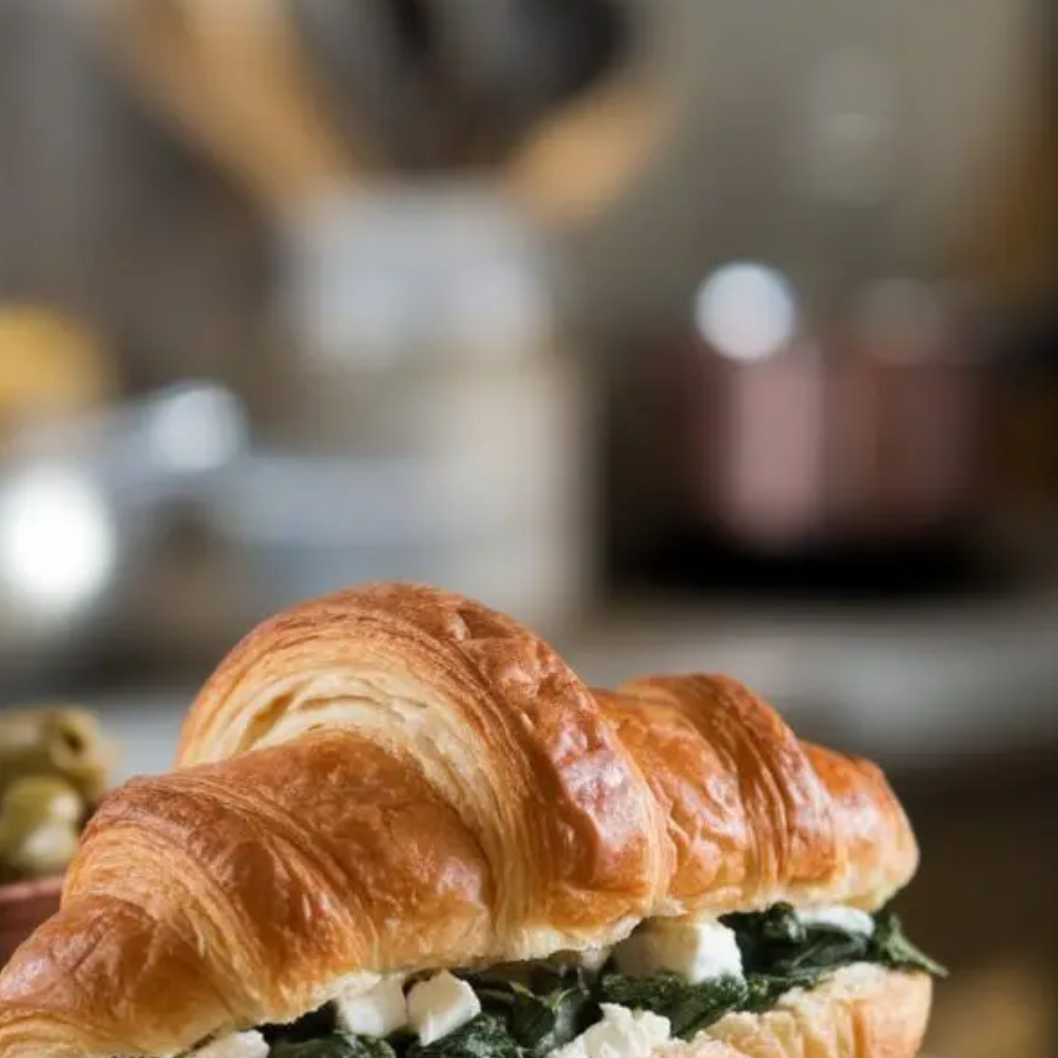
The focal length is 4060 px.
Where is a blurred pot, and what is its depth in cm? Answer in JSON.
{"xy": [833, 443], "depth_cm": 182.0}
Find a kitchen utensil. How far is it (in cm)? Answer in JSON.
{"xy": [227, 65], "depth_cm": 175.7}
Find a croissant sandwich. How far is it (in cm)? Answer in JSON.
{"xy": [450, 940], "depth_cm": 65.0}
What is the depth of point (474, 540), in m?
1.665
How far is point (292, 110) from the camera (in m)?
1.778
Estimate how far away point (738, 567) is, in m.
1.880
